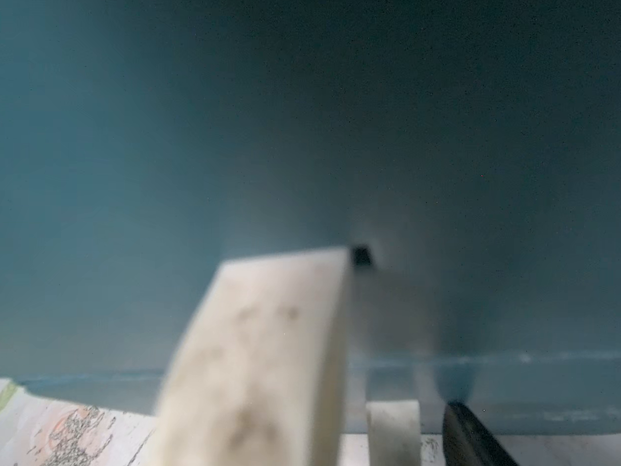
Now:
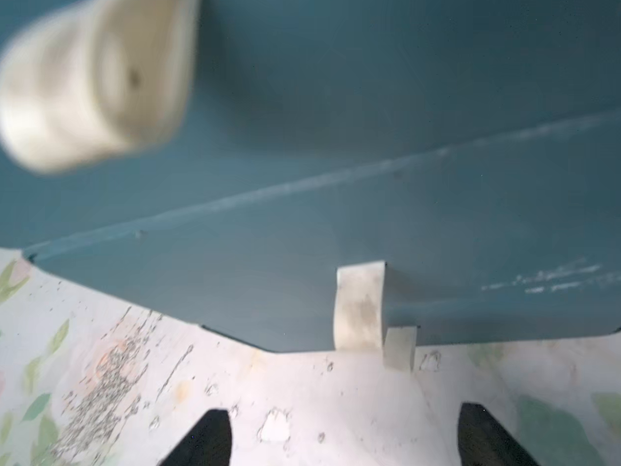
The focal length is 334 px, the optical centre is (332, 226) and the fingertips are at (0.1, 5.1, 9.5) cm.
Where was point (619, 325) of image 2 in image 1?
[616, 430]
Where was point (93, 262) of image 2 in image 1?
[98, 391]
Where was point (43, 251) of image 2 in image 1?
[39, 381]
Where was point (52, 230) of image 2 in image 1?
[55, 368]
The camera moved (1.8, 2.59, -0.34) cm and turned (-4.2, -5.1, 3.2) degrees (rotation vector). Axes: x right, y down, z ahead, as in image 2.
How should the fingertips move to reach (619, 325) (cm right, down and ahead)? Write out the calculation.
Same point in image 1: (616, 430)
Lens distortion: small, but non-square pixels can throw off triangulation
Estimated depth ≈ 14.3 cm
Right of the camera ≈ 12.3 cm
Down from the camera ≈ 3.9 cm
From the fingertips = (right, down, depth) - fingertips = (12.3, 3.9, 14.3) - (0.1, 5.1, 9.5) = (12.2, -1.2, 4.8) cm
Between the fingers? no
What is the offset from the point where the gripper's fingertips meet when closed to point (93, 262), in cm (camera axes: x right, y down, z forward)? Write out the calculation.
Same point in image 1: (98, 391)
Lens distortion: small
Without the rotation = (98, 391) rotated by (4.2, 5.1, -3.2) degrees = (154, 365)
Shift in y = 365 - 262 = 103 px
Pixels from centre = 365 - 226 = 139 px
Depth = (focal length × move down - pixels from centre × move ahead) / shift = (334 × 2.59 - 139 × (-0.34)) / 103 = (865.06 - (-47.26)) / 103 = 912.32 / 103 = 8.9 cm
Right of the camera = (x - centre x) × depth / focal length = (93 - 332) × 8.9 / 334 = -6.4 cm
Down from the camera = (y - centre y) × depth / focal length = (262 - 226) × 8.9 / 334 = 1.0 cm
From the fingertips = (right, down, depth) - fingertips = (-6.4, 1.0, 8.9) - (0.1, 5.1, 9.5) = (-6.5, -4.1, -0.6) cm
Between the fingers? no
